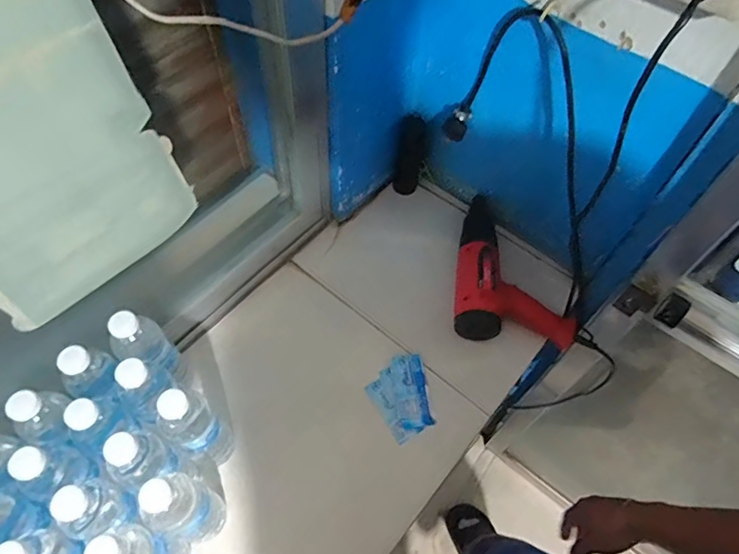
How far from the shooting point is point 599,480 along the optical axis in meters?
1.58

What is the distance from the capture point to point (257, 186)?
0.92 m

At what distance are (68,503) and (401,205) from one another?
67.6cm

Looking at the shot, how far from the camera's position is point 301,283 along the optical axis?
0.86 m

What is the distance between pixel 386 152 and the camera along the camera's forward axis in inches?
36.22

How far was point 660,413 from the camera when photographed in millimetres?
1648

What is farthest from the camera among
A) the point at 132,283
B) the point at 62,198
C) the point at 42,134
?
the point at 132,283

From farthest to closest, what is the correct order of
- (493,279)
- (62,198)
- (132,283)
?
(493,279) > (132,283) > (62,198)

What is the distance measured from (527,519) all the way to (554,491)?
108 mm

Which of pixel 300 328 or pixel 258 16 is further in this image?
pixel 300 328

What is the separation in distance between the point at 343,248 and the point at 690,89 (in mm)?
545

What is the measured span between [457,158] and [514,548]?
64.5 centimetres

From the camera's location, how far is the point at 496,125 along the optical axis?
2.621 feet

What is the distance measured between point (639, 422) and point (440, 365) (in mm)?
1196

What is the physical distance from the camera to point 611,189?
2.380 feet

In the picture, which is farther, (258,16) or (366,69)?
(366,69)

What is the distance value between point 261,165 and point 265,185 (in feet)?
0.27

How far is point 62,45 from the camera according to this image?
1.335 feet

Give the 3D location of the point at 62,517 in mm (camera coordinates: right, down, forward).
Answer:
(-293, 230, 490)

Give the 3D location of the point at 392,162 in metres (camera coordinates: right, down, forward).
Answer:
(0.041, -0.209, 0.936)

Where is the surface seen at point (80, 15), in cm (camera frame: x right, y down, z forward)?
(-22.9, -20.7, 40.5)

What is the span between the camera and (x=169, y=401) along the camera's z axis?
0.55 m
